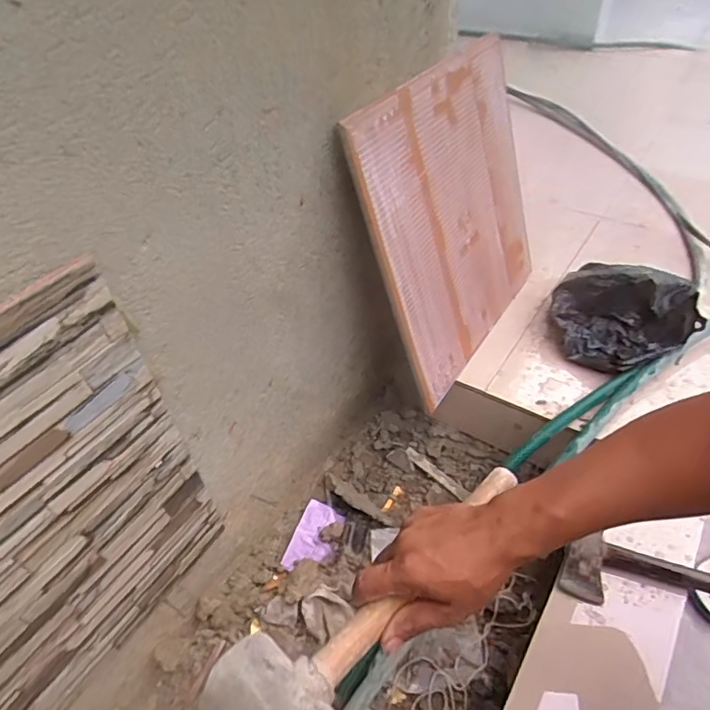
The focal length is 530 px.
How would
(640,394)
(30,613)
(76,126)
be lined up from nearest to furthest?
1. (76,126)
2. (30,613)
3. (640,394)

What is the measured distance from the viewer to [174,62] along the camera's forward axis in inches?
15.34

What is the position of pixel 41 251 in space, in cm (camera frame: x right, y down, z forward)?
(-20.9, -6.9, 35.4)

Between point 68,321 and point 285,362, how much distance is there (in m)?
0.298

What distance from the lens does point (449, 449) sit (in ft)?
2.852

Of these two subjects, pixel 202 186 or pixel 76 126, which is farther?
pixel 202 186

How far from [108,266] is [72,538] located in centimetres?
23.4

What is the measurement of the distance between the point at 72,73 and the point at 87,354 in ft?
0.617

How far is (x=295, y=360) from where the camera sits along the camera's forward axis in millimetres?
658

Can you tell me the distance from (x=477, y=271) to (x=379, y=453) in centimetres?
33.2

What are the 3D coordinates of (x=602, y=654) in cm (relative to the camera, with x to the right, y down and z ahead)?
(34.7, 42.0, 74.3)

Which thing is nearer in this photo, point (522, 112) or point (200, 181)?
point (200, 181)

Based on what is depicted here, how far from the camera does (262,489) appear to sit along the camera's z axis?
70.3cm

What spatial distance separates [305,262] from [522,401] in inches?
14.88

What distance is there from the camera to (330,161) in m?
0.567

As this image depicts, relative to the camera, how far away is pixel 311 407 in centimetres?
74.1

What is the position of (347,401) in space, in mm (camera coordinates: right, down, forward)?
(-12, 72, 816)

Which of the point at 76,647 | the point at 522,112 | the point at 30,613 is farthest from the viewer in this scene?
the point at 522,112

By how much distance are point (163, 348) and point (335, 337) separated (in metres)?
0.298

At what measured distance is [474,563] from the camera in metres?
0.399

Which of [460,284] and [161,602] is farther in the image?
[460,284]

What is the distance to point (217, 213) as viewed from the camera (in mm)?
473

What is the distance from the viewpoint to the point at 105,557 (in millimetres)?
486
